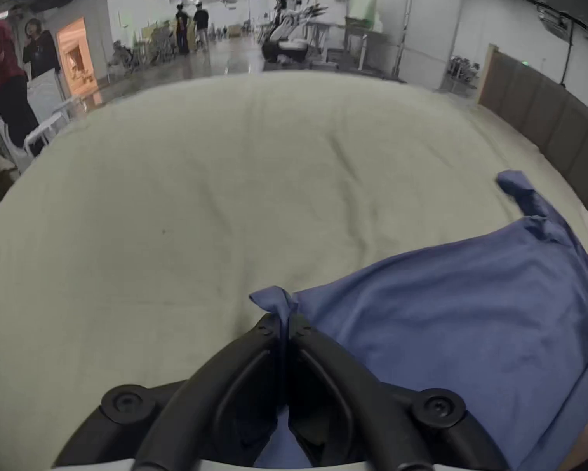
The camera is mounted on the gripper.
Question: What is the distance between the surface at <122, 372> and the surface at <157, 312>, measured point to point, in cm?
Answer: 5.9 centimeters

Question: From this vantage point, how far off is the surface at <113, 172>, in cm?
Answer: 25.3 centimeters

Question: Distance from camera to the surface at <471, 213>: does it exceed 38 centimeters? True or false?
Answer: False

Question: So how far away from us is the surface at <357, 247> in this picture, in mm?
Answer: 191 millimeters

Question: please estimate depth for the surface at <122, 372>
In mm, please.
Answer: 110 millimeters

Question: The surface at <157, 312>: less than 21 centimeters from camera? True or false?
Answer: True

